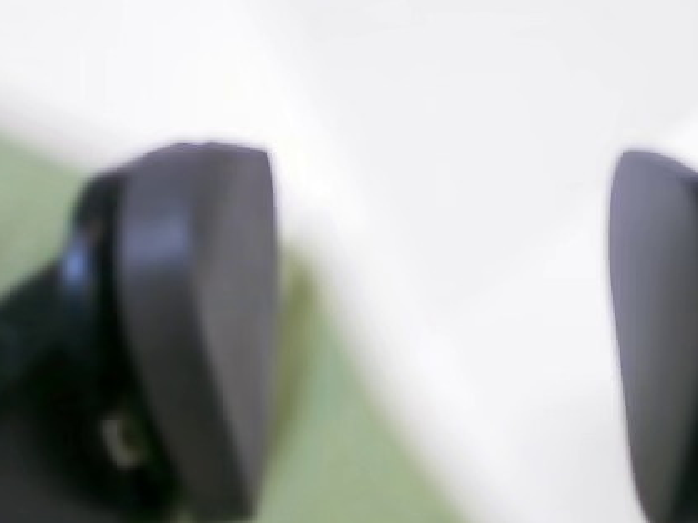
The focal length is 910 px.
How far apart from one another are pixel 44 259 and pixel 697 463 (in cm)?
16.1

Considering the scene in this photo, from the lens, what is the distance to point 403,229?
0.22 metres

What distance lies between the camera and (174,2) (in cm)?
24.5

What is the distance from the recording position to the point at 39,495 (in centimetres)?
8.4

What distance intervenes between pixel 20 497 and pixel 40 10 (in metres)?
0.18

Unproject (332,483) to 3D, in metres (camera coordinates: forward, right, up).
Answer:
(0.193, -0.003, -0.047)

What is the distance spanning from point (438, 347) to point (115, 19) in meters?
0.12

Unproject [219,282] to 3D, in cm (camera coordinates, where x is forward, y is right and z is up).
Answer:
(9.3, -1.3, -0.2)

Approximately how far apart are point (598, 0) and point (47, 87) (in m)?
0.15

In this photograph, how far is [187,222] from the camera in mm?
86

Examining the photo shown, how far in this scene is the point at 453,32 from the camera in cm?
25.1

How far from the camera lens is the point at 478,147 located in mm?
235

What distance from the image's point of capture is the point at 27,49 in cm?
23.3

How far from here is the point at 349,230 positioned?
0.22 metres

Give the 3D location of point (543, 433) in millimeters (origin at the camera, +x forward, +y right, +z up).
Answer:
(201, 44, -39)

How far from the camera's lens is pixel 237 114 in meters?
0.23

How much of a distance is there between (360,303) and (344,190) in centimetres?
3.0
